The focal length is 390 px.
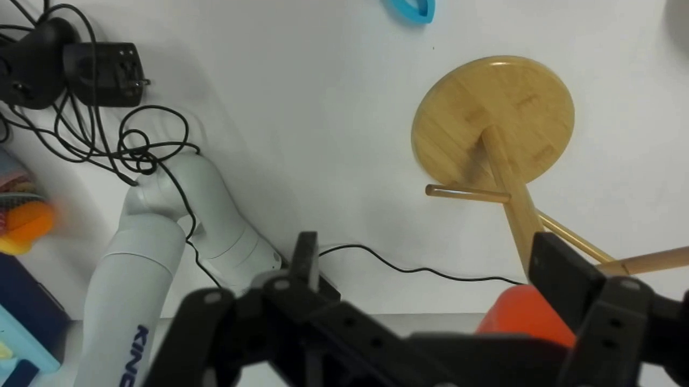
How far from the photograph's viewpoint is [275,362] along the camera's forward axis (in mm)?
116

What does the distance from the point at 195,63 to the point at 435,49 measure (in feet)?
0.835

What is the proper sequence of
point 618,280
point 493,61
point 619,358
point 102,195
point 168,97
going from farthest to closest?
point 102,195, point 168,97, point 493,61, point 618,280, point 619,358

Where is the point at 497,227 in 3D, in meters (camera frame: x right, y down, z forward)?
(0.203, 0.044, 0.530)

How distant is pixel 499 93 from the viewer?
1.326ft

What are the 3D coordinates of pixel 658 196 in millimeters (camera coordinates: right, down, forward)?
(375, 3, 475)

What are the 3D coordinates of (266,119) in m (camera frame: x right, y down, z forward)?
(-0.093, -0.089, 0.461)

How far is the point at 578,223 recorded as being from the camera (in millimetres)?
512

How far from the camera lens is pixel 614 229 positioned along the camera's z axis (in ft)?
1.678

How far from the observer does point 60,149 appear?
51.6cm

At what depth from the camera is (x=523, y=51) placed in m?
0.386

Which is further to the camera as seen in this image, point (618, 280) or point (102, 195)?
point (102, 195)

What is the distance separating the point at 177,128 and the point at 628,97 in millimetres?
500

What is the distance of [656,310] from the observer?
11.0cm

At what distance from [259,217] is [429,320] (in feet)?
1.086

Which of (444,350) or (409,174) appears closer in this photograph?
(444,350)

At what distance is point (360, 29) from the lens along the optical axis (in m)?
0.388

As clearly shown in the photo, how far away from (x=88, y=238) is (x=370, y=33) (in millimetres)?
544

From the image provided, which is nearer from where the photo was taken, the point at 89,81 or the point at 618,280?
the point at 618,280

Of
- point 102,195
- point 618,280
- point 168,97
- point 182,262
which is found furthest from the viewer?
point 182,262

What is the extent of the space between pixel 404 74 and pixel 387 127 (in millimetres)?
64

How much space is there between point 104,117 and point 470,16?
430 millimetres

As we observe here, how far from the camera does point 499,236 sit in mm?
540
